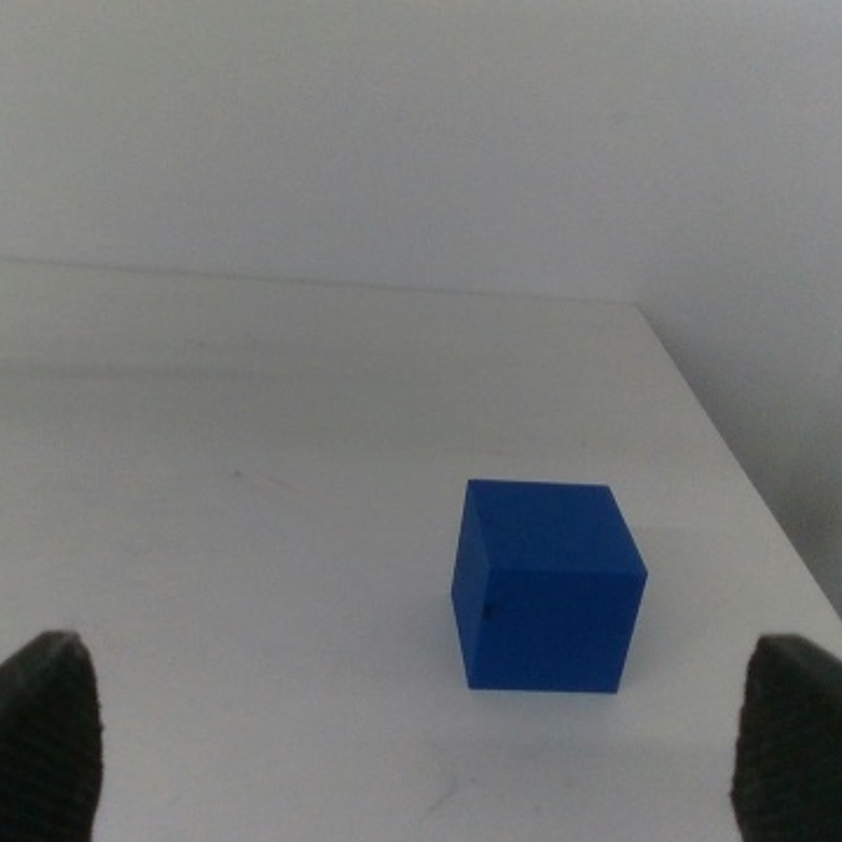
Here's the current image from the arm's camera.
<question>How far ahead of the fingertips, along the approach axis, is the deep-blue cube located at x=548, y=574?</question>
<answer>~0.186 metres</answer>
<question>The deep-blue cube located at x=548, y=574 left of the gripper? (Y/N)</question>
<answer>N</answer>
